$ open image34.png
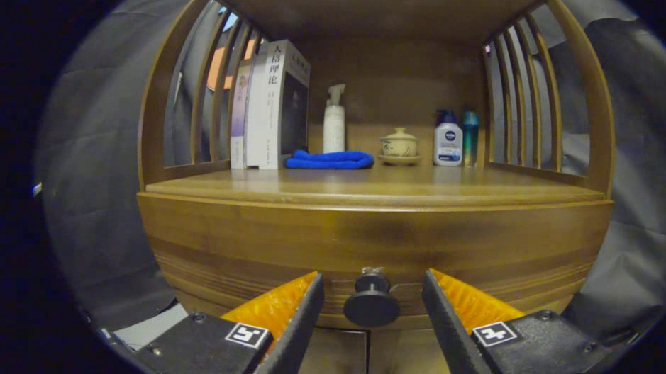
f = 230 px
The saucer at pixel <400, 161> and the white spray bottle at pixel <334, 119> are 0.165 m apart.
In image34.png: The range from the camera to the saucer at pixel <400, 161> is 0.414 m.
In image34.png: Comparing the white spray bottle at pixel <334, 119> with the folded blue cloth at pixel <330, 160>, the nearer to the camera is the folded blue cloth.
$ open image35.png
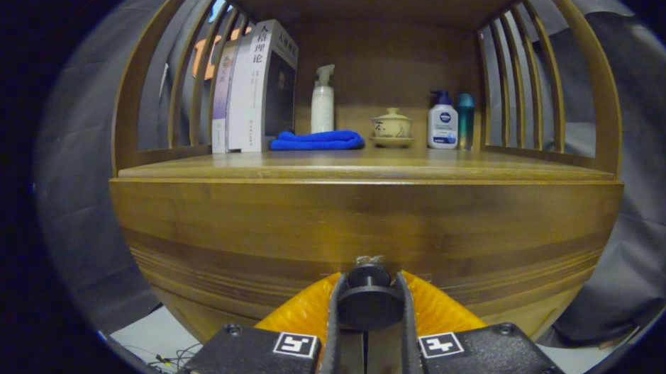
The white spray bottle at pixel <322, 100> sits 0.416 m from the camera.
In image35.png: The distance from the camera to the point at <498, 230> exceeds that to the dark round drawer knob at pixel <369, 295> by 0.020 m.
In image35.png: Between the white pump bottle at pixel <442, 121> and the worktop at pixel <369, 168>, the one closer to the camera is the worktop.
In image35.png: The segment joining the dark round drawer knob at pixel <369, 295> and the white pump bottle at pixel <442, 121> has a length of 0.417 m.
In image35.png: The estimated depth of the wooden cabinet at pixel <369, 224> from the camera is 0.132 m.
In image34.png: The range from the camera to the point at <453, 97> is 0.438 m.
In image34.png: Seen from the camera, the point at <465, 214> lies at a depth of 0.145 m.
